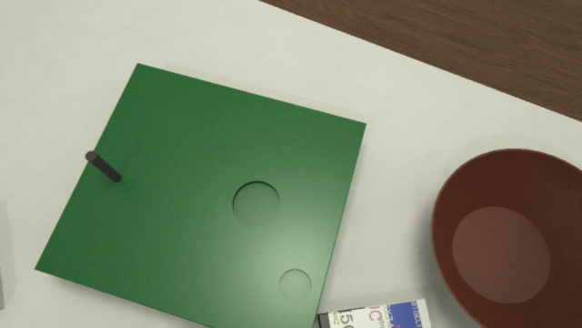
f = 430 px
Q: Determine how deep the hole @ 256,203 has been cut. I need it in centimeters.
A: 0.5
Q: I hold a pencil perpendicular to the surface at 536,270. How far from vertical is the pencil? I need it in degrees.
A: 0
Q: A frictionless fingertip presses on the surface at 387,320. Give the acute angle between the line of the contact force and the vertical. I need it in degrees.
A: 0
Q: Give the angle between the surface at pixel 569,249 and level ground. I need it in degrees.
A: 54
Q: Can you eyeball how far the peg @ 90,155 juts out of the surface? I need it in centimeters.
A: 4.2
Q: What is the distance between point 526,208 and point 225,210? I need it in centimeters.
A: 21.7
